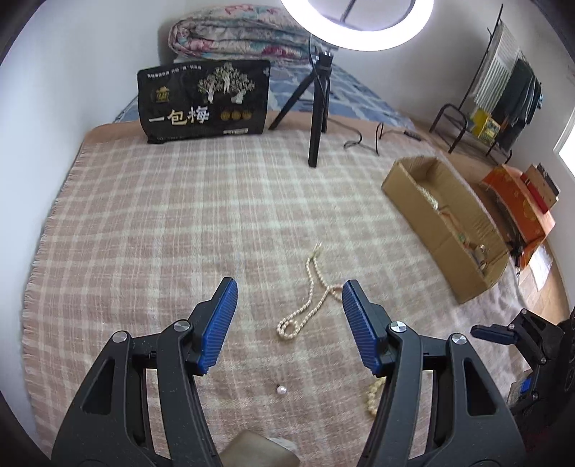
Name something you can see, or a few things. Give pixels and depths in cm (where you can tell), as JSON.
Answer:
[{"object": "cable", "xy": [359, 142]}, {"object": "plaid blanket", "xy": [179, 215], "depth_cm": 26.0}, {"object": "tripod", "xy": [318, 118], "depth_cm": 34.2}, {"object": "black bag", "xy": [205, 101], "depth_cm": 32.1}, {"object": "loose pearl", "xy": [281, 389], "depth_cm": 16.7}, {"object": "pearl necklace", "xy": [311, 302]}]

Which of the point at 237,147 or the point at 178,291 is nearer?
the point at 178,291

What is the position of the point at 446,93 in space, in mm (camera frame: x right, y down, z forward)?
(1584, -1331, 1483)

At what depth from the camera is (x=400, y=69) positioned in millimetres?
1313

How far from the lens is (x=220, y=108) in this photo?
33.9 cm

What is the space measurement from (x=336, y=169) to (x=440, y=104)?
2.221 meters

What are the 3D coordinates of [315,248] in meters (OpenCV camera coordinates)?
(0.034, 0.026, 0.268)

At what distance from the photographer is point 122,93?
1.436ft

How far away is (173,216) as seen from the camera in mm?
258

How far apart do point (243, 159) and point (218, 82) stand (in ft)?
0.487

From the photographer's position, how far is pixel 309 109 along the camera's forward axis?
0.563 m

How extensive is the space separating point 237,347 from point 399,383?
176 millimetres

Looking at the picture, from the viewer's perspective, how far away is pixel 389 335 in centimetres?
6.9

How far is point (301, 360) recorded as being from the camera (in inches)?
7.47

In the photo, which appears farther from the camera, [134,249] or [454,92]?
[454,92]

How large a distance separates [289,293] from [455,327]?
0.254 meters

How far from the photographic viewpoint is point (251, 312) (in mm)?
210

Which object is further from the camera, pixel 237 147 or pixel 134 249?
pixel 237 147
